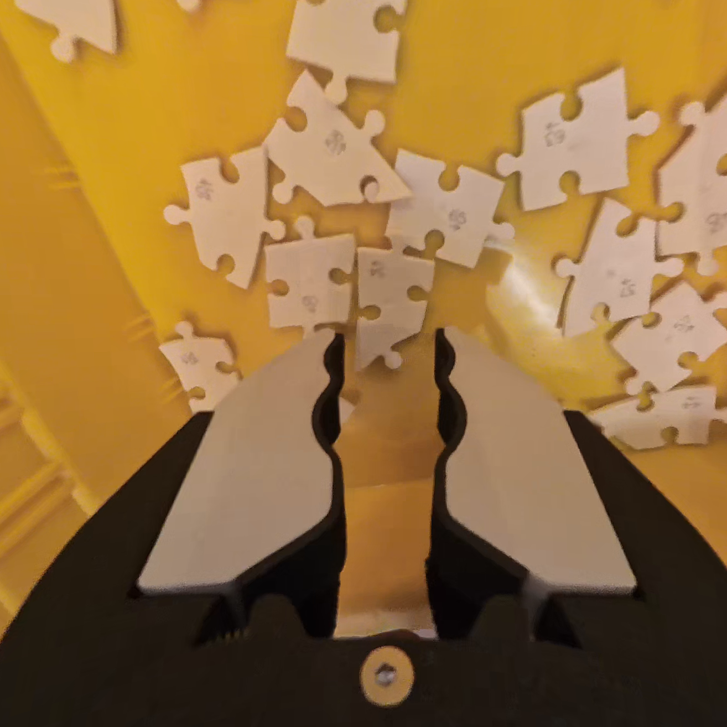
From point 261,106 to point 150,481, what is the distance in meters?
0.098

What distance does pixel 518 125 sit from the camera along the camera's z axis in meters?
0.114

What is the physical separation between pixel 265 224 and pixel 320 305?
0.028 metres

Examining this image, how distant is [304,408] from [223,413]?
0.017 metres

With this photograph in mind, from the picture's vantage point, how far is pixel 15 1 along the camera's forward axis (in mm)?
117

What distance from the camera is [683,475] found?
13.8cm

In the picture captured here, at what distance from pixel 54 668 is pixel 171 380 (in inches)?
4.48

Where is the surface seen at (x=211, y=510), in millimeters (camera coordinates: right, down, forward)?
(-24, 24, 74)

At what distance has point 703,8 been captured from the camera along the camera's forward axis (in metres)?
0.098

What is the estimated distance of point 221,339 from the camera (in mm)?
153

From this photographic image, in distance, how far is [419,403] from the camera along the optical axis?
0.156 metres

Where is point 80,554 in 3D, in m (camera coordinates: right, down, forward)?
(-0.041, 0.028, 0.069)

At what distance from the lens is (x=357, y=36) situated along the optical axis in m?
0.109

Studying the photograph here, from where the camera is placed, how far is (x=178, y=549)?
6.8cm

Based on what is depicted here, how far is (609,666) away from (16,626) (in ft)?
0.240

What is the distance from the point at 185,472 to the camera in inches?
3.20

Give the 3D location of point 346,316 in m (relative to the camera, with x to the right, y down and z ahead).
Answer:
(-0.005, -0.015, 0.141)
